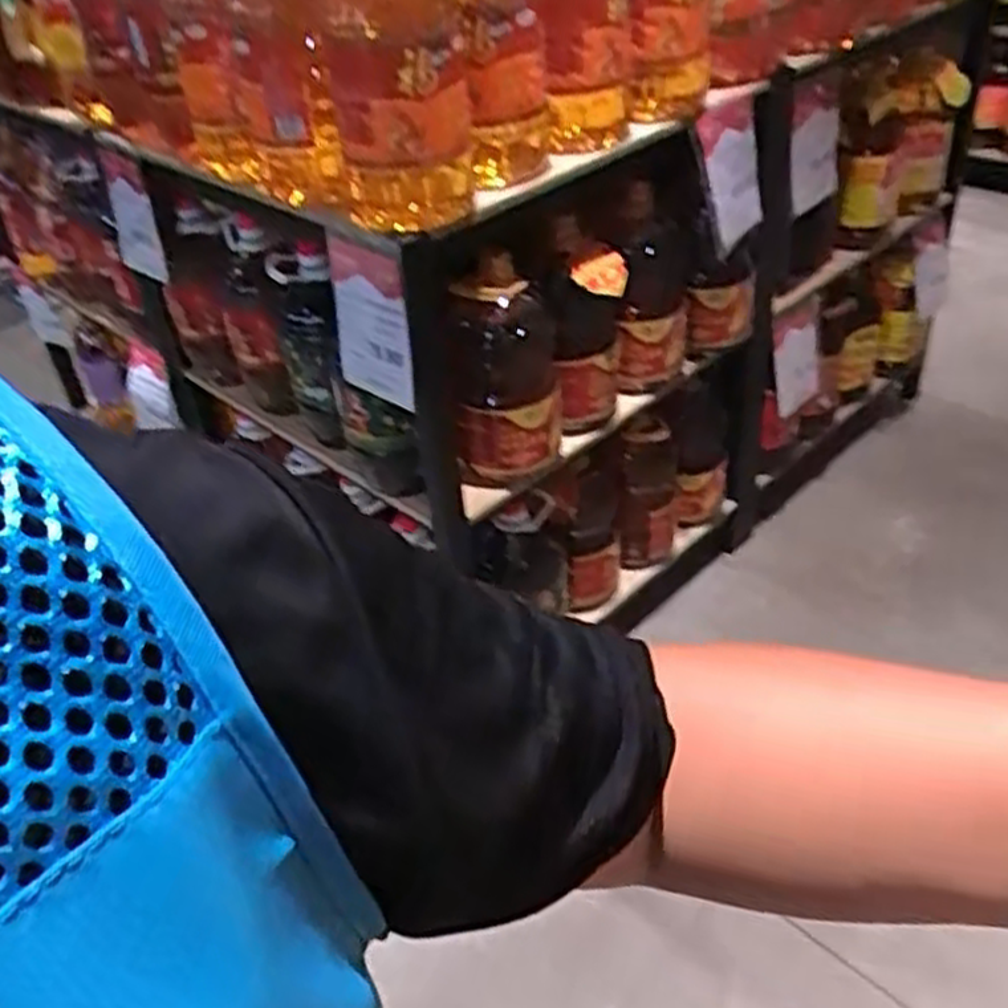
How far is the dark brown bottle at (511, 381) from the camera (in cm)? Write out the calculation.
Edge pixels: (496, 249), (514, 480)
True size ≈ 33.7 cm
Apparent size = √((514 - 496)² + (480 - 249)²) = 232 px
Focal length ≈ 960 px
Depth = focal length × true size / apparent size = 960 × 33.7 / 232 = 139.4 cm
